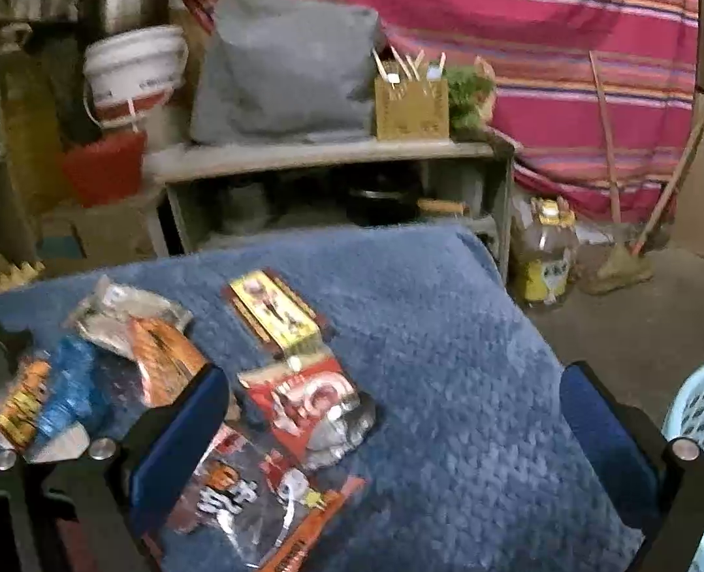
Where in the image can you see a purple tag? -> purple tag not visible
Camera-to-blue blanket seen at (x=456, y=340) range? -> 33.1 centimetres
